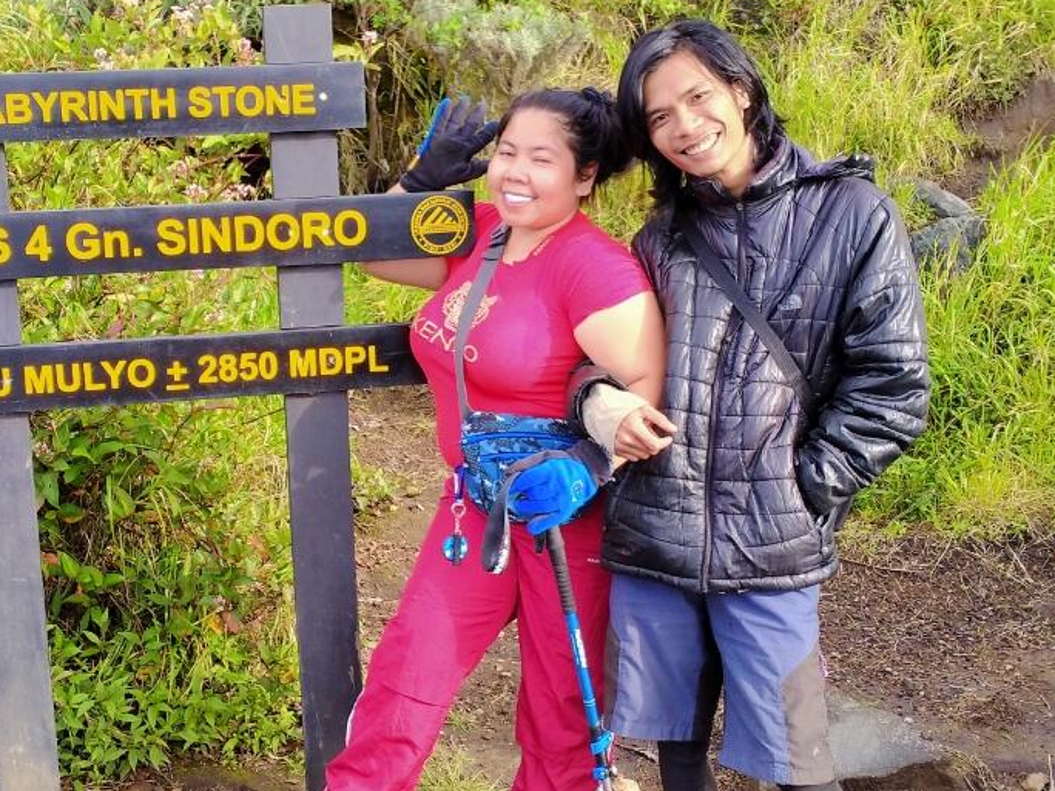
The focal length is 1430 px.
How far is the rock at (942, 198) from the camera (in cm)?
571.9
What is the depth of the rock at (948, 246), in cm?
553.1
